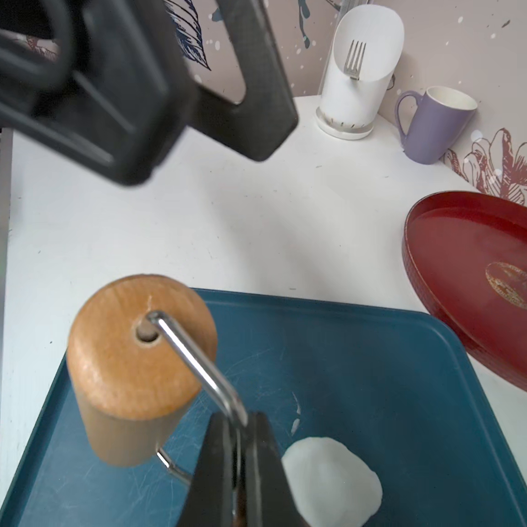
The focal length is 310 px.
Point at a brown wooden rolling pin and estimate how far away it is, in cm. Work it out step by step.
Pixel: (135, 386)
Edges: (72, 325), (190, 403)
Span in the image = √((190 - 72)² + (403 - 325)²) = 141 px
Real span ≈ 3.7 cm
Depth = focal length × real span / span in the image = 310 × 3.7 / 141 = 8.1 cm
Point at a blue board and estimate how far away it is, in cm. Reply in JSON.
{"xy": [368, 372], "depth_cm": 29.6}
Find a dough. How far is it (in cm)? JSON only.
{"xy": [334, 485], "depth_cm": 22.2}
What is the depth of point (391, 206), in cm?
47.8
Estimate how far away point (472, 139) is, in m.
0.54
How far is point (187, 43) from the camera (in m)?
0.59
